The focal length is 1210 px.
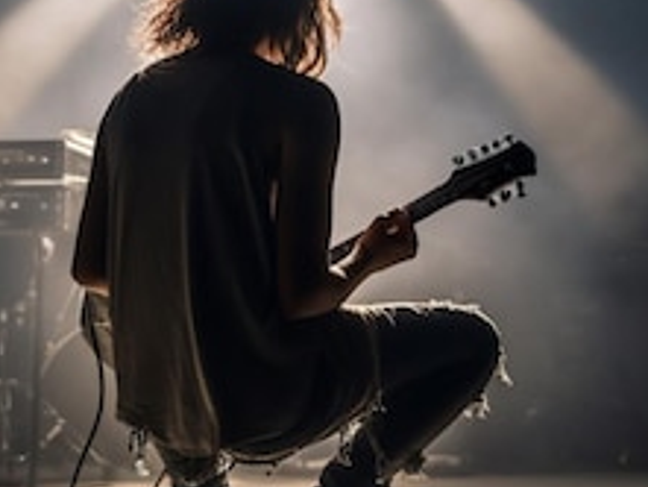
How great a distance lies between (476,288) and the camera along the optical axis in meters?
6.59

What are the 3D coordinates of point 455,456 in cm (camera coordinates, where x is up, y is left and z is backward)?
(-113, -70, -658)

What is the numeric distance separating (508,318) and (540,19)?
2538mm

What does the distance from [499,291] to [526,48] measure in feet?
7.48

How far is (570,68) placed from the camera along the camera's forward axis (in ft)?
26.8

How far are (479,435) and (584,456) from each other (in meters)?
0.59

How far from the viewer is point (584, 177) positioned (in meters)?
7.93

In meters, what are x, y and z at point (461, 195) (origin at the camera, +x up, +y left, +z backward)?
(0.12, -0.33, -2.96)

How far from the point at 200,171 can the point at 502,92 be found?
6.04 m

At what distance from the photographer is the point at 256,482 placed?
6.09 metres

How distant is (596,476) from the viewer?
20.3 ft

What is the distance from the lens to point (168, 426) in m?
2.52

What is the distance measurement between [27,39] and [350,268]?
611 cm

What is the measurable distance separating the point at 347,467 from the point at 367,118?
5.61 m

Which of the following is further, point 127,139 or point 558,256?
point 558,256

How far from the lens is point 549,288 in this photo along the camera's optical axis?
22.0 ft

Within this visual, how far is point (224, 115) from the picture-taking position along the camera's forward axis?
7.93 feet

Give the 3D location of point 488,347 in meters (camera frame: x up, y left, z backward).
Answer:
(-0.24, -0.38, -2.85)

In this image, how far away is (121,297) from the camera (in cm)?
252
